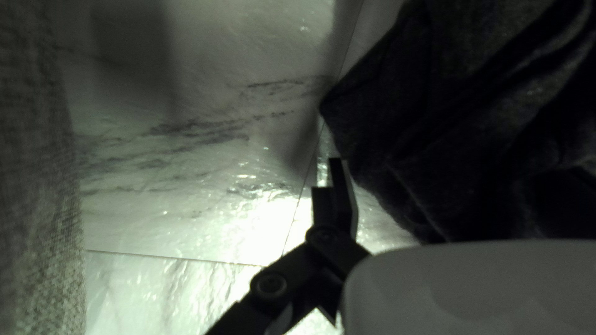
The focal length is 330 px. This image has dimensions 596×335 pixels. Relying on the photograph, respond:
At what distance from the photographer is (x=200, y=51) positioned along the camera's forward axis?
4.96 inches

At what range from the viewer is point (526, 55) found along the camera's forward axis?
0.341 feet

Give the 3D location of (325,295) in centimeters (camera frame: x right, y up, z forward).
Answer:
(0.8, -3.8, 10.5)

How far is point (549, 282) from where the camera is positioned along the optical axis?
0.068m

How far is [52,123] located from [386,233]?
15.7 centimetres

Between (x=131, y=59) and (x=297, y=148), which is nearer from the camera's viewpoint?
(x=131, y=59)

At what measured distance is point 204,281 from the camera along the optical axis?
0.154 metres

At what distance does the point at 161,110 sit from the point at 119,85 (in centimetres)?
1.6

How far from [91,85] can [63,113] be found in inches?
1.24

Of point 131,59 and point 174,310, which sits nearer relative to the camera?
point 131,59

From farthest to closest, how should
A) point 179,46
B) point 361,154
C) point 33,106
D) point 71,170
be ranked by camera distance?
point 361,154 → point 179,46 → point 71,170 → point 33,106

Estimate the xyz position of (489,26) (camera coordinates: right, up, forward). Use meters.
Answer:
(0.062, 0.049, 0.109)

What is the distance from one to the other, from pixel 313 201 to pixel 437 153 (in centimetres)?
4.7

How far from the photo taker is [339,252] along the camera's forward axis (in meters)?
0.096

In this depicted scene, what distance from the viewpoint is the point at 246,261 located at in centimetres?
15.9

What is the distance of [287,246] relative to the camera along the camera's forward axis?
16.4cm

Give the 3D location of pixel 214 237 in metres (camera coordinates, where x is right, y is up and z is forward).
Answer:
(-0.038, -0.028, 0.149)

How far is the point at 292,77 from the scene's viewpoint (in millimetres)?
141

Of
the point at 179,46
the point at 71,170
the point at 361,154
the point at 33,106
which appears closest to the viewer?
the point at 33,106

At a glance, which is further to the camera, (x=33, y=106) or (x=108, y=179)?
(x=108, y=179)

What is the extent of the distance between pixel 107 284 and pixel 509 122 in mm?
161

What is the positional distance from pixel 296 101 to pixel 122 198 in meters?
0.081

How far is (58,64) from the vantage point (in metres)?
0.112
